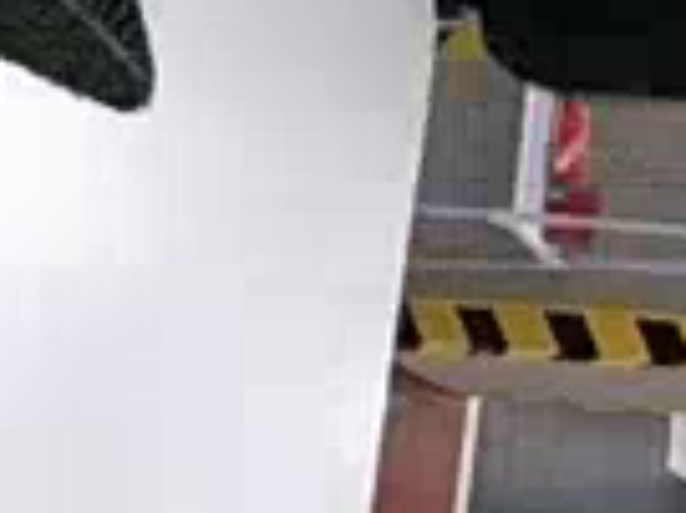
Seen from the camera, the spot at <586, 474> lies at a depth of 455cm.
The distance separating the spot at <505, 261> and the spot at <419, 393> is roughly 72cm.
The camera depth at the spot at <134, 424> is 41cm.
Weighing the spot at <419, 393> against the spot at <515, 292> for camera distance, the nearer is the spot at <515, 292>.
Of the spot at <464, 469> and the spot at <658, 134>, the one with the larger depth is the spot at <464, 469>.
From where the picture was taken, the spot at <505, 261> is about 219cm away.
